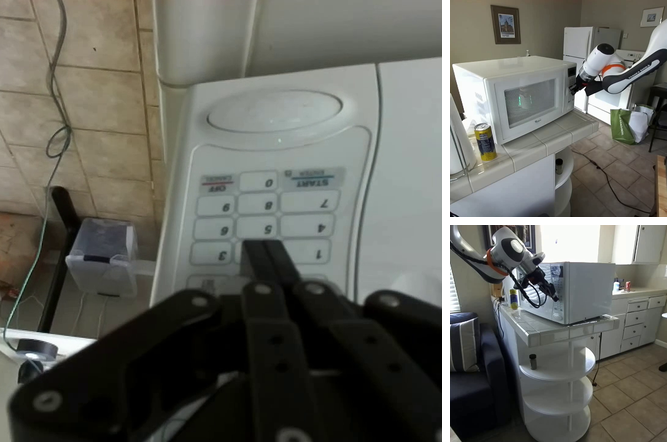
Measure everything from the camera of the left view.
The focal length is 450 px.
The oval door button at (274,111) length? (Unit: metres) -> 0.064 m.
What's the length of the vector from the keypad at (256,228) to the oval door button at (274,111)? (Unit: metres) -> 0.065 m.
